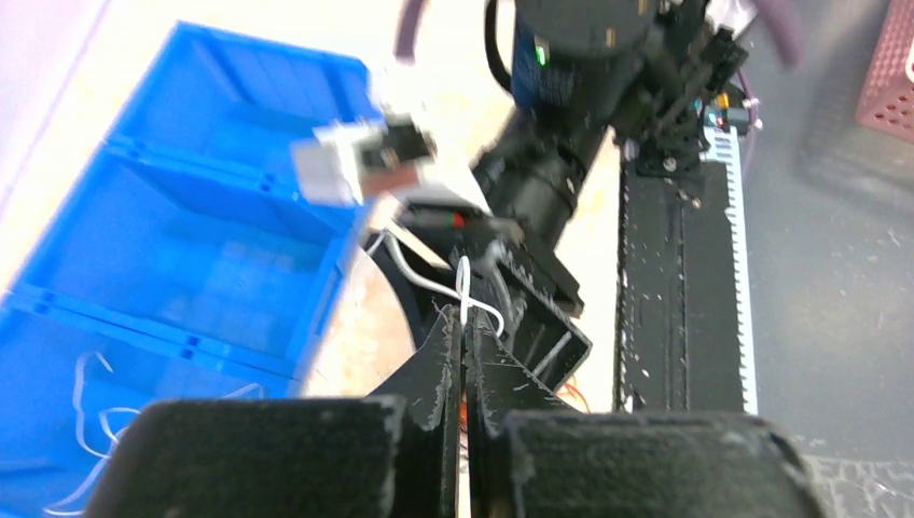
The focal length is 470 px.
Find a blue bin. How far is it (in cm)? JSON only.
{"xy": [189, 256], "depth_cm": 50.8}
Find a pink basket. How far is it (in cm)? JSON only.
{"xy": [886, 97], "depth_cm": 49.3}
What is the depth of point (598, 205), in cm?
51.9
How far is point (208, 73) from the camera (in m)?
0.518
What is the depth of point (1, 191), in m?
0.548
